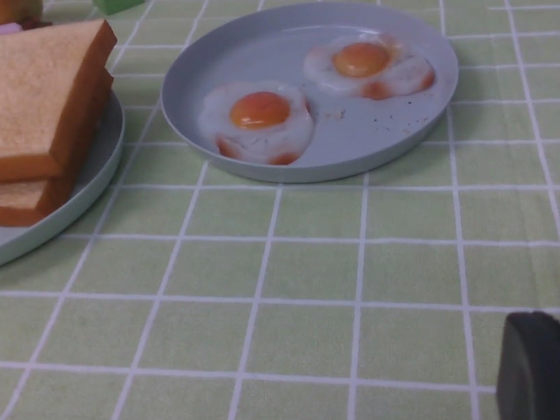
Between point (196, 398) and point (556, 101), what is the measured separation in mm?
273

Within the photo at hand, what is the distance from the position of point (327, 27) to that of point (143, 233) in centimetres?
22.2

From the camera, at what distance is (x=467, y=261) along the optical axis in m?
0.294

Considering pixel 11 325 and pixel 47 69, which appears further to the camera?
pixel 47 69

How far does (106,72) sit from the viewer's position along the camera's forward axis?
0.390m

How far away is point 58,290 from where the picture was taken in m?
0.314

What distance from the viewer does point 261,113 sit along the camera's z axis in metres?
0.382

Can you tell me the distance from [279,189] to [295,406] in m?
0.132

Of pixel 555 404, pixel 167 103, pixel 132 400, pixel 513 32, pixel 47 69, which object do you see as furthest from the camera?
pixel 513 32

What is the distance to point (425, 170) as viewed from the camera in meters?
0.345

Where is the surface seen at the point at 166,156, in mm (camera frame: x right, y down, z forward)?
(-69, -32, 382)

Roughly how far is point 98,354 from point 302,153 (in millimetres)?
158

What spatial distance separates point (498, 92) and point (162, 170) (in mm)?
214

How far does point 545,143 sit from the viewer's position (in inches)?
13.70

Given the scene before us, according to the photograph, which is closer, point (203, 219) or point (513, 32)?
point (203, 219)

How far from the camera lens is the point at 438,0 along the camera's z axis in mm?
486

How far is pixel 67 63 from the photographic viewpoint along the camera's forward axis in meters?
0.363

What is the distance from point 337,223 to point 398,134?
78mm

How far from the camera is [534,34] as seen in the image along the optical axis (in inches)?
17.07

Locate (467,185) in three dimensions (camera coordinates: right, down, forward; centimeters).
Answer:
(10.1, -1.3, 33.2)

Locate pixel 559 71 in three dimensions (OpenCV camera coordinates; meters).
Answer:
(0.180, -0.089, 0.398)

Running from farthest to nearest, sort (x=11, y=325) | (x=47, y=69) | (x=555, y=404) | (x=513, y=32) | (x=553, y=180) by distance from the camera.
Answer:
(x=513, y=32), (x=47, y=69), (x=553, y=180), (x=11, y=325), (x=555, y=404)

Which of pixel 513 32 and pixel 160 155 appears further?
pixel 513 32
